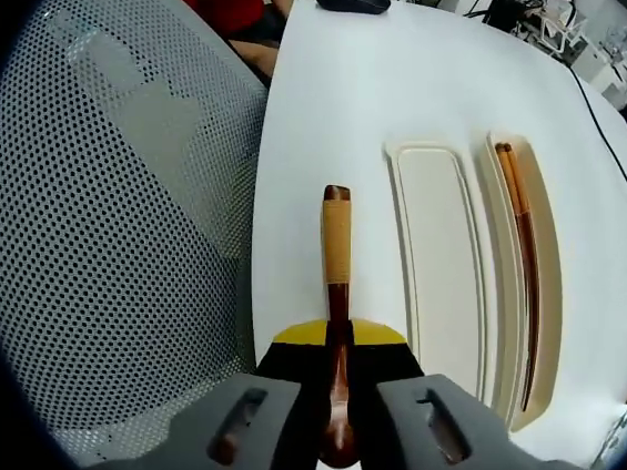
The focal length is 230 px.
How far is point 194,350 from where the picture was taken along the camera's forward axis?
0.119 m

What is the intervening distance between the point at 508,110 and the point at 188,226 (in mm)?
300

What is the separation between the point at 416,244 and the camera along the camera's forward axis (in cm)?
13.6

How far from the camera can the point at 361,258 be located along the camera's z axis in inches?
5.41

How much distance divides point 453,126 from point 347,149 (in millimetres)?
94

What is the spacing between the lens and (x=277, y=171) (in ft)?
0.504

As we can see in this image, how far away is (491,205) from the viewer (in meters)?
0.135

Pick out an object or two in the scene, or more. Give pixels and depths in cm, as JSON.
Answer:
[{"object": "white tabletop", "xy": [333, 101], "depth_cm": 16.4}, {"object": "wooden-handled utensil", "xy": [335, 256], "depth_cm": 12.4}]

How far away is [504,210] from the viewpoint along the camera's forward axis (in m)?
0.125

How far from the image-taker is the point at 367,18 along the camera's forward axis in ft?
0.641

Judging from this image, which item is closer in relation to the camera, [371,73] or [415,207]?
[415,207]

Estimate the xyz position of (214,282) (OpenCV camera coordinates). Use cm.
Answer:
(-6.3, 3.1, 14.0)

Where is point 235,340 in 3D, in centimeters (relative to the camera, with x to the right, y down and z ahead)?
(-5.7, 7.7, 15.1)

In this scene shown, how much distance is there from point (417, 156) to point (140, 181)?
17.2cm

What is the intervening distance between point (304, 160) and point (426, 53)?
0.627 feet

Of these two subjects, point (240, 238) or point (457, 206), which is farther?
point (240, 238)

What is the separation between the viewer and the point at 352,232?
0.141 m
